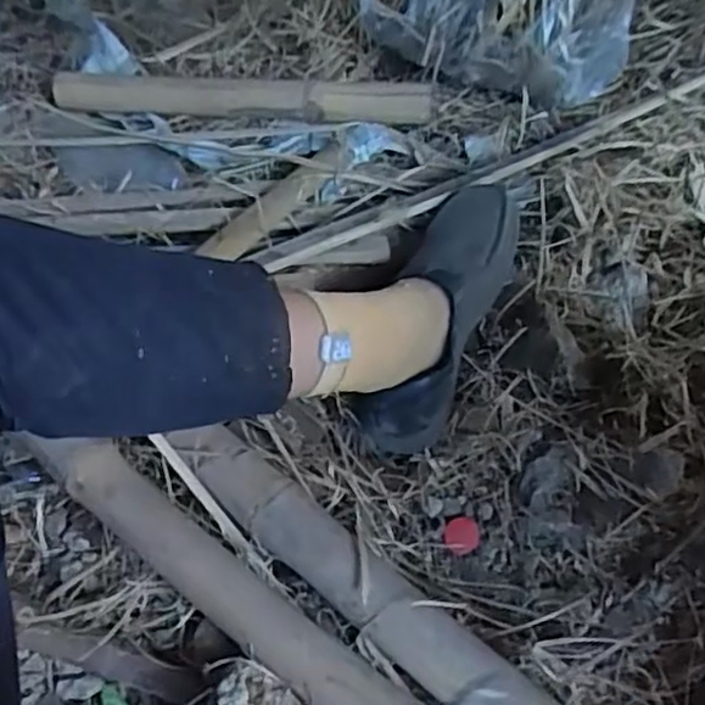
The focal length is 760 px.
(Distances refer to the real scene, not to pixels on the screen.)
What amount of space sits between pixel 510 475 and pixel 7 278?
1.412 feet

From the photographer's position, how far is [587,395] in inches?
26.99

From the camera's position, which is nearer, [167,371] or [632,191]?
[167,371]

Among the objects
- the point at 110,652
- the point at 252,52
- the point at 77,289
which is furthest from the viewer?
the point at 252,52

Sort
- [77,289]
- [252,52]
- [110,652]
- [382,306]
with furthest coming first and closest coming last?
1. [252,52]
2. [382,306]
3. [110,652]
4. [77,289]

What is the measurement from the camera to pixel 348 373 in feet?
2.023

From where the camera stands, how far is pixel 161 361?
0.482 meters

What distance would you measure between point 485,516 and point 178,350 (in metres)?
0.312

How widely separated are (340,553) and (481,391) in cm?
20.2

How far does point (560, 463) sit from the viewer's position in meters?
0.654

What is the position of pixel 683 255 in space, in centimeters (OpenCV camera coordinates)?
(32.9, -9.6, 76.3)

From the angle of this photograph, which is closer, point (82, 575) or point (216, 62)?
point (82, 575)

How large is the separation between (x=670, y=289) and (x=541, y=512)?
0.931 ft

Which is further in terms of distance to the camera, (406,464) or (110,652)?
(406,464)

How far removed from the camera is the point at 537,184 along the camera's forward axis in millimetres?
776

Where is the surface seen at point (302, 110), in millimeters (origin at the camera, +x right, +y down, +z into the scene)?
(-57, -275, 877)

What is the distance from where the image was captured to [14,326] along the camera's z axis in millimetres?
409

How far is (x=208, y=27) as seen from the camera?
98.2 centimetres

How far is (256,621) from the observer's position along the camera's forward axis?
0.545 meters

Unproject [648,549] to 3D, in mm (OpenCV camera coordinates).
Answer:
(243, 163, 620)

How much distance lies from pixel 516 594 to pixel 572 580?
47mm

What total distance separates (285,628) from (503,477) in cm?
23.2

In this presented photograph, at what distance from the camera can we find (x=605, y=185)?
748mm
